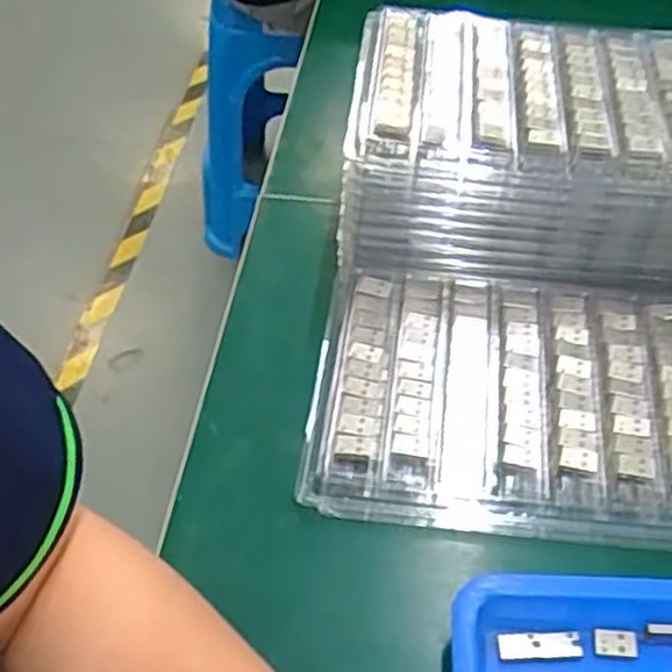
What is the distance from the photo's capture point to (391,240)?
503 mm

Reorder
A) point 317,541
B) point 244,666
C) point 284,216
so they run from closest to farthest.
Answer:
point 244,666, point 317,541, point 284,216

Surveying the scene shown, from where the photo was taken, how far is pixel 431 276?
0.508 m

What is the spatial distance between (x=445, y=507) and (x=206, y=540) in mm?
115

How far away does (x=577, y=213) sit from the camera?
474mm

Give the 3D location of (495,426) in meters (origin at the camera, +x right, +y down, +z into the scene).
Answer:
(0.082, 0.046, 0.428)

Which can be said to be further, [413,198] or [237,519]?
[413,198]

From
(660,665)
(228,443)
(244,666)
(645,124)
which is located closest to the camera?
(244,666)

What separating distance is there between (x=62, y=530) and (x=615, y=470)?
0.255 meters

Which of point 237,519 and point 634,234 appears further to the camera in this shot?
point 634,234

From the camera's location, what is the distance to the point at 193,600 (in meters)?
0.326

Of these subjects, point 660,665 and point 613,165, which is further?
point 613,165

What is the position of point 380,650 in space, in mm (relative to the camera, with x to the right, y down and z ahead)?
(19, 139, 364)

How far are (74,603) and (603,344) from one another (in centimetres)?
30.5

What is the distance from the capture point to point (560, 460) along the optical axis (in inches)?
16.22

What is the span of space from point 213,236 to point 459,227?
1.293 meters

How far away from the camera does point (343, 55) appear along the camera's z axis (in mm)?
712

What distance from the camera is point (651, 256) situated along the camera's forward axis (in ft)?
1.607

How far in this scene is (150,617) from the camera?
308 millimetres

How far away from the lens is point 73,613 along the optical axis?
0.302m

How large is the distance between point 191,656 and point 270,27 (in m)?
1.286

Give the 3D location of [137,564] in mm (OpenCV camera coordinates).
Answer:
(-77, 89, 331)

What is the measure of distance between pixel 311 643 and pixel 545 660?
0.103m
